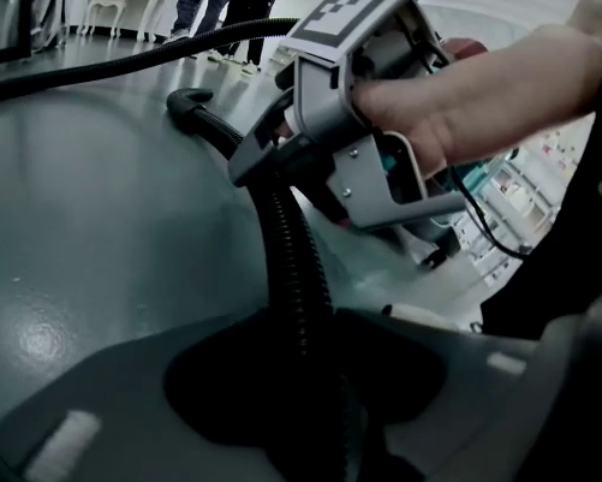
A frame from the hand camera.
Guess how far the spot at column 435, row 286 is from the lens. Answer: 357 mm.
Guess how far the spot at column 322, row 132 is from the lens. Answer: 85 mm.
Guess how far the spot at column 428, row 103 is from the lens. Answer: 72 mm.
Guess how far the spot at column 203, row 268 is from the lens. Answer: 141 mm.
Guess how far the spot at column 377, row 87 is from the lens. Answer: 76 mm.
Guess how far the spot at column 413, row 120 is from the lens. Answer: 79 mm.
